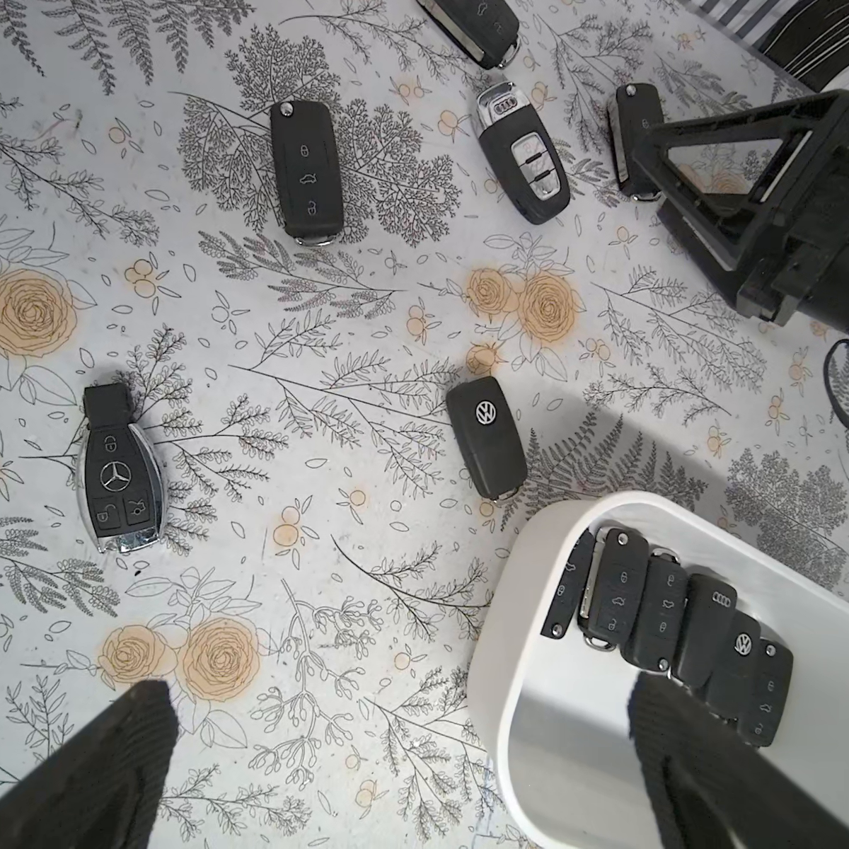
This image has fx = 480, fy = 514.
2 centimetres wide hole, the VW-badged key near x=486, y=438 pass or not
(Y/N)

N

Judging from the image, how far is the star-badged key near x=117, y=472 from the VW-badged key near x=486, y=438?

18.7 centimetres

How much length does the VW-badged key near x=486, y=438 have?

6.6 centimetres

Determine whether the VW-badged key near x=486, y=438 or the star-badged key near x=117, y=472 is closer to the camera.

the star-badged key

